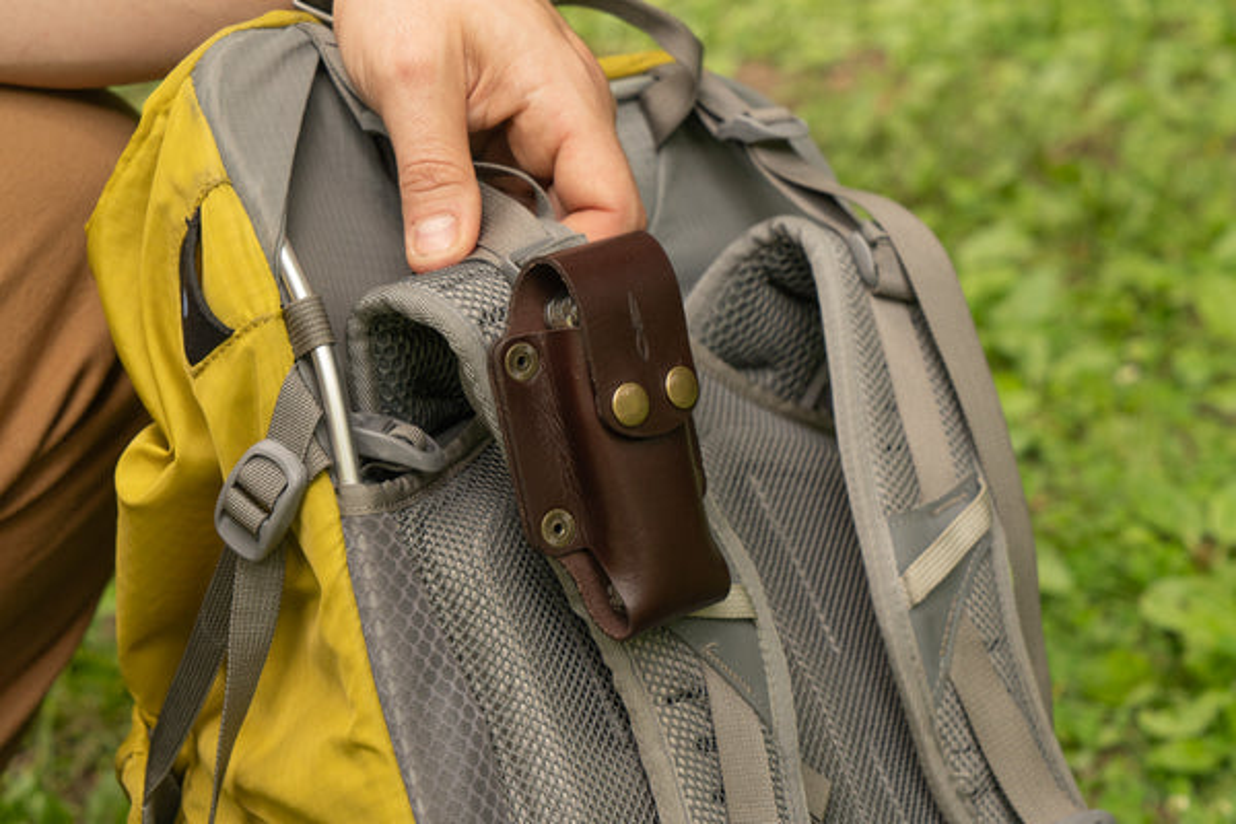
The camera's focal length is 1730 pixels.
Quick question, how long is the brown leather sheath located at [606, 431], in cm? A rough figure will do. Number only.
12
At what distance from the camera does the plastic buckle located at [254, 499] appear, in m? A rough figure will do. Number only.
0.55
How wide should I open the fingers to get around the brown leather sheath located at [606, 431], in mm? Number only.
57
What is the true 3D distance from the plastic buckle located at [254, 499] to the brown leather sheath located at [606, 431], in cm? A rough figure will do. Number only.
12
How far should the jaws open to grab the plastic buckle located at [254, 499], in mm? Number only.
25
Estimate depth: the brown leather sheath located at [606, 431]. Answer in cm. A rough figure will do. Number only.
53
